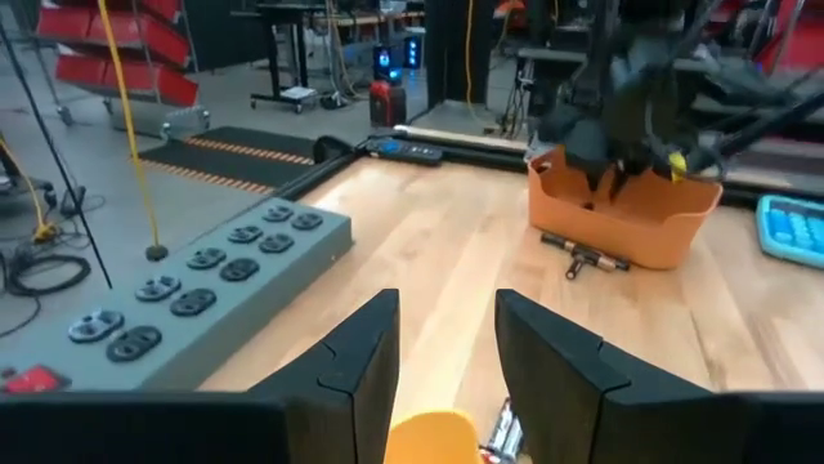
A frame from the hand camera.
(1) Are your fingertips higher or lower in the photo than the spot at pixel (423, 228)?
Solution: Lower
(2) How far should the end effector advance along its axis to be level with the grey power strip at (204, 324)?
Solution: 17.6 cm
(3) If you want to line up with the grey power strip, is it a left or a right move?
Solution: Left
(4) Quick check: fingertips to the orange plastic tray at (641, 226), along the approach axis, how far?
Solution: 32.1 cm
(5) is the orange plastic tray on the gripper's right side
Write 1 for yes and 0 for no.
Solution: 1
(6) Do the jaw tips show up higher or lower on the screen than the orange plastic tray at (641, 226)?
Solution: Lower
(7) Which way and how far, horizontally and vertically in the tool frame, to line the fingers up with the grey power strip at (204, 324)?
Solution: Left by 17.1 cm; down by 11.5 cm
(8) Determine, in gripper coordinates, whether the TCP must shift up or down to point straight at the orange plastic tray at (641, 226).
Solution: Down
